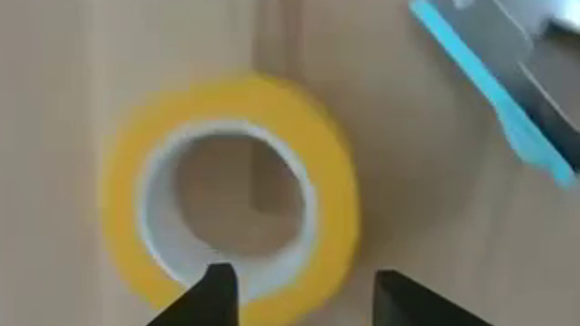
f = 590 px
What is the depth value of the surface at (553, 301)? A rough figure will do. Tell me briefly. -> 6 in, roughly.
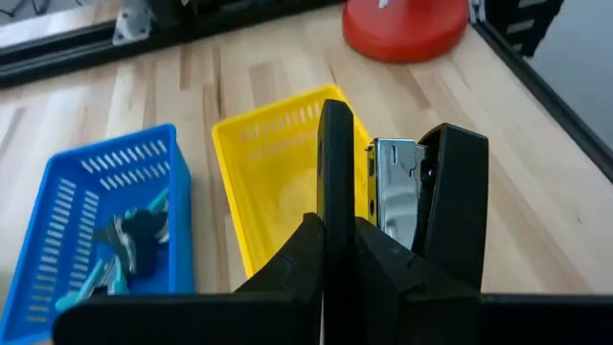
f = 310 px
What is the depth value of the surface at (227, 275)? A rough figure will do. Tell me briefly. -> 10 in, roughly.
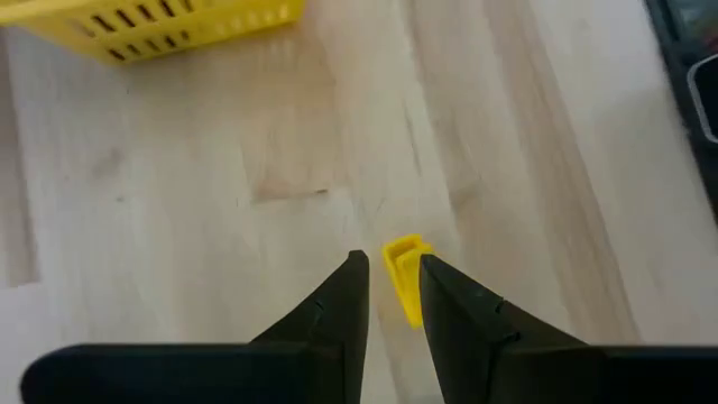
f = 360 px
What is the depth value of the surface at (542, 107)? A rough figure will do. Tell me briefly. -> 8 in, roughly.
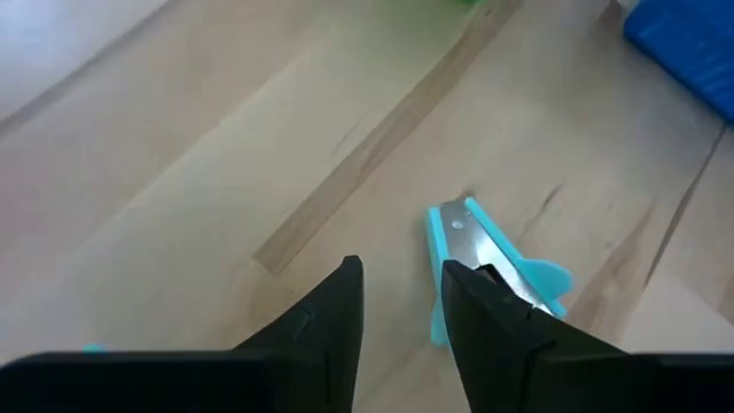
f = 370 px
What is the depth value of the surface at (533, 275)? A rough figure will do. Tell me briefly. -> 5 in, roughly.
